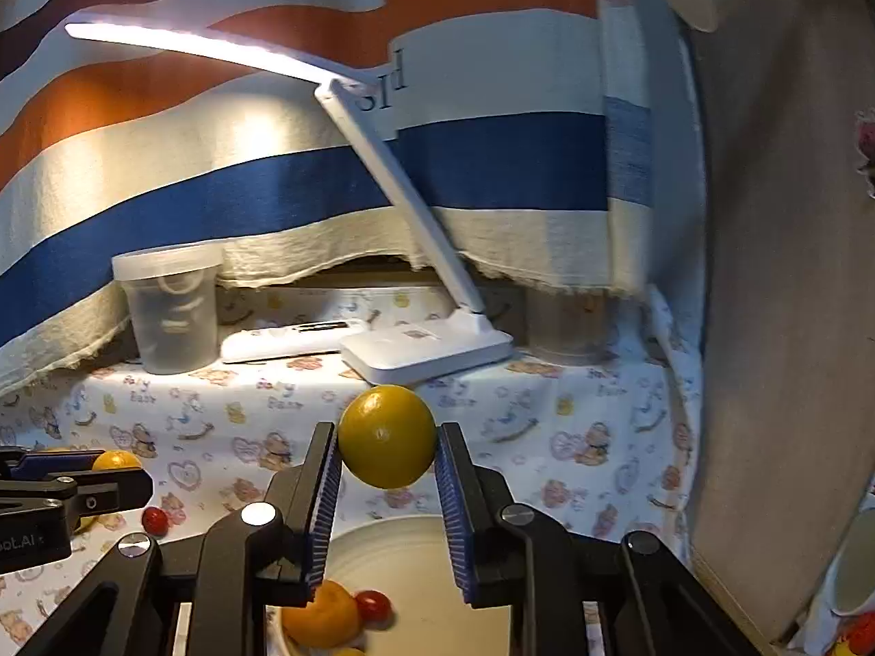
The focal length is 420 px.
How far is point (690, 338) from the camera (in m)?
0.30
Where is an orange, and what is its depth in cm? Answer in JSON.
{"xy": [328, 622], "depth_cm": 19.7}
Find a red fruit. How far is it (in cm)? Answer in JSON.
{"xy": [153, 520], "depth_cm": 30.3}
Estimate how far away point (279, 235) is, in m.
0.34
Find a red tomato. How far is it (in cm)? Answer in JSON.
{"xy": [374, 607], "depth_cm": 22.9}
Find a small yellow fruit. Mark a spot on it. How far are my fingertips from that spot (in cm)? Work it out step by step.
Where the fingertips would meet: at (391, 442), depth ≈ 12.9 cm
Small yellow fruit: at (385, 431), depth ≈ 11.0 cm
Forward = object depth - fingertip depth = 11.0 - 12.9 = -1.9 cm
Right of the fingertips ≈ -0.2 cm
Down from the fingertips ≈ -0.9 cm
Straight-line distance = √(forward² + right² + down²) = √((-1.9)² + (-0.2)² + (-0.9)²) = 2.1 cm
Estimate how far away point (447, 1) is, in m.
0.23
